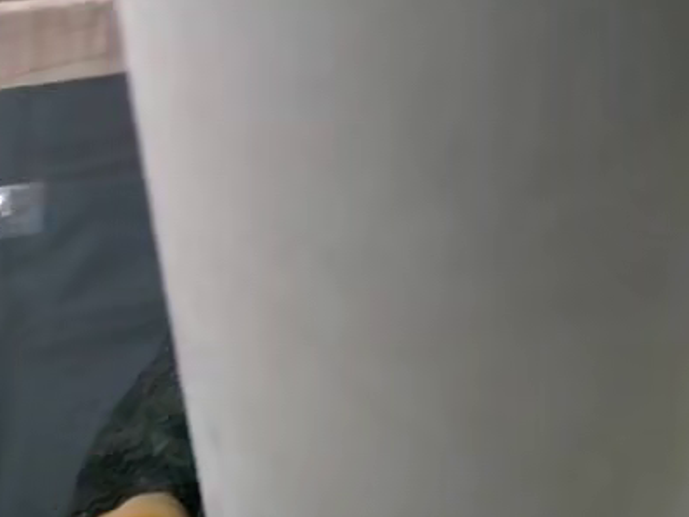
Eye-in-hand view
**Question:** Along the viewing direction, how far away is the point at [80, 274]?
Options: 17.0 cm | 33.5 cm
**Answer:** 33.5 cm

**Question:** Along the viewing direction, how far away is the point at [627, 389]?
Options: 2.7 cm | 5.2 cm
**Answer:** 5.2 cm

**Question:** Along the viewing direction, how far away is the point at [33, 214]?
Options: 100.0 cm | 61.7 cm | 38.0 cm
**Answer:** 38.0 cm

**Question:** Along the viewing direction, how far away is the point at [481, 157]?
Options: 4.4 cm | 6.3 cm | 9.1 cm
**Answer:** 4.4 cm

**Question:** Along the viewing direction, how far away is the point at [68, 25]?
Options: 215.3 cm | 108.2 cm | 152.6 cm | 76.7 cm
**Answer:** 76.7 cm

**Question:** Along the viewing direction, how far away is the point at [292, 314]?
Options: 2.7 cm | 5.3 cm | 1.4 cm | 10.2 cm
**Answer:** 5.3 cm

